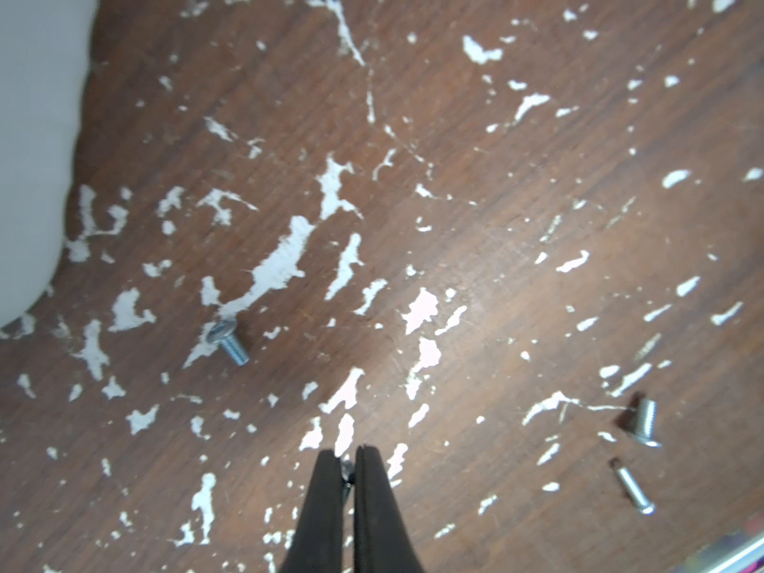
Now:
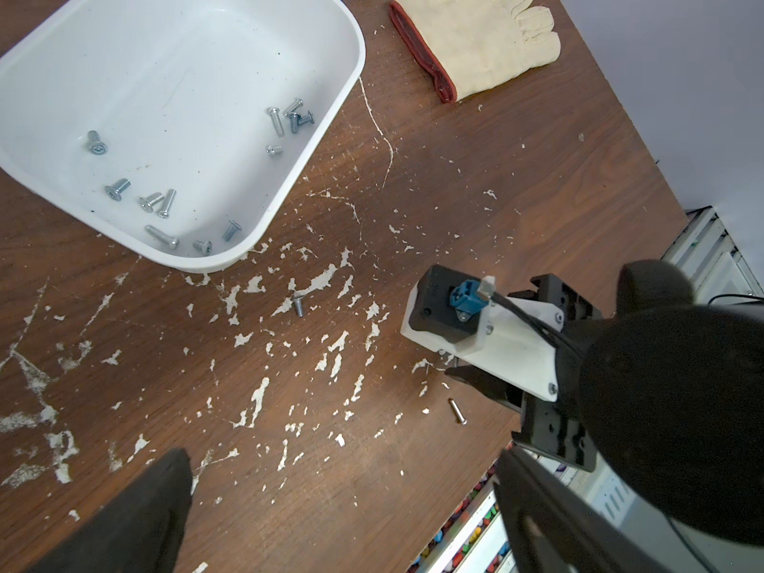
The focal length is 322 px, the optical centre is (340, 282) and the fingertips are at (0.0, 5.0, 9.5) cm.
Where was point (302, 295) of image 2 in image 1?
[238, 311]
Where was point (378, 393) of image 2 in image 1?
[441, 471]
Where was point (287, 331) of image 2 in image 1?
[226, 391]
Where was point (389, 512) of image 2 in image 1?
out of view
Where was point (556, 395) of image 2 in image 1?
out of view
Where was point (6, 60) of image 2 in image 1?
out of view
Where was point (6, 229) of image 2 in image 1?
out of view
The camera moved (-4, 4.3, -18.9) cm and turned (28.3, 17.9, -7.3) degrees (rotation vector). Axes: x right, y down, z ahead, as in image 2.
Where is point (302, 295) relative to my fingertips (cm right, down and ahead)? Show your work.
Match in image 1: (238, 311)
Lens distortion: small
Without the rotation = (238, 311) rotated by (-28.3, -17.9, 7.3) degrees = (54, 493)
Parallax in x = 54 − 302 = -248 px
Pixels from centre = 54 − 340 = -286 px
Depth = (focal length × move right − pixels from centre × move ahead) ÷ parallax = (322 × (-4) − (-286) × (-18.9)) ÷ (-248) = (-1288 − 5405.4) ÷ (-248) = -6693.4 ÷ (-248) = 27.0 cm
Right of the camera ≈ -3.2 cm
Down from the camera ≈ 0.9 cm
From the fingertips = (right, down, depth) − fingertips = (-3.2, 0.9, 27.0) − (0.0, 5.0, 9.5) = (-3.2, -4.1, 17.5) cm
Is that point where the fingertips would close? no
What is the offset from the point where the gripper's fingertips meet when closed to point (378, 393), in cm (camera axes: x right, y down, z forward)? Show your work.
Match in image 1: (441, 471)
Lens distortion: small
Without the rotation = (441, 471) rotated by (-28.3, -17.9, 7.3) degrees = (312, 801)
Parallax in y = 801 − 393 = 408 px
Pixels from centre = 801 − 282 = 519 px
Depth = (focal length × move down − pixels from centre × move ahead) ÷ parallax = (322 × 4.3 − 519 × (-18.9)) ÷ 408 = (1384.6 − (-9809.1)) ÷ 408 = 11193.7 ÷ 408 = 27.4 cm
Right of the camera ≈ 3.3 cm
Down from the camera ≈ 8.8 cm
From the fingertips = (right, down, depth) − fingertips = (3.3, 8.8, 27.4) − (0.0, 5.0, 9.5) = (3.3, 3.8, 17.9) cm
Is that point where the fingertips would close? no
